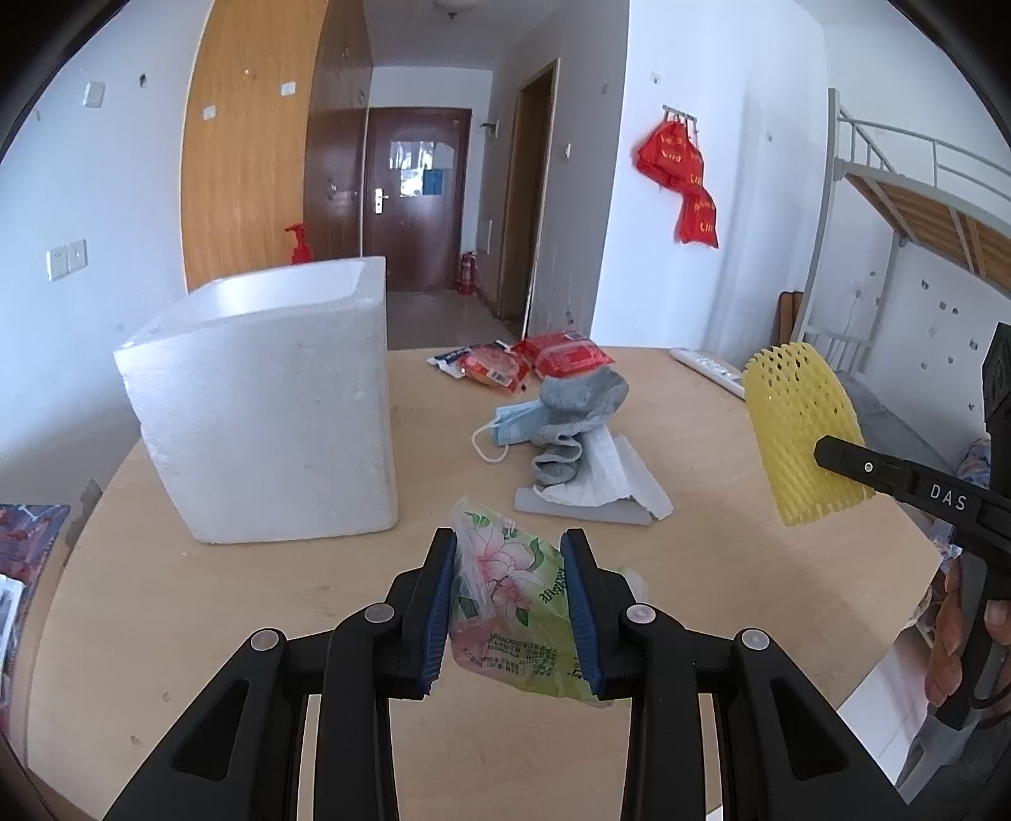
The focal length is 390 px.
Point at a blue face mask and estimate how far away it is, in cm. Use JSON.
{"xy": [514, 423], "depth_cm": 34.7}
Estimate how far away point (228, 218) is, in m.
1.07
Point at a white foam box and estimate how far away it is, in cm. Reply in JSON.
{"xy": [258, 391], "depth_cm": 17.5}
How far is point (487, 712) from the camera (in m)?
0.17
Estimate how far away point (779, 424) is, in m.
0.19
